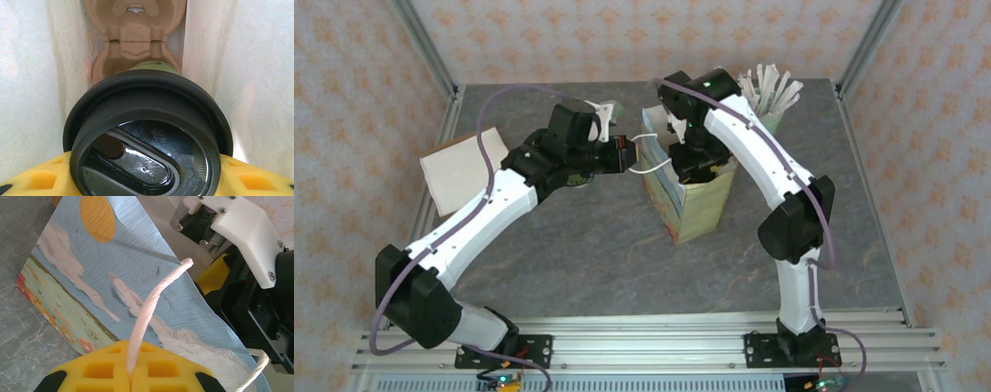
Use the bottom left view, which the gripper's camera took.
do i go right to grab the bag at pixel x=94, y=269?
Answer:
No.
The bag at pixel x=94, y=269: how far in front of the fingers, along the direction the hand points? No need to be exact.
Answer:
7 cm.
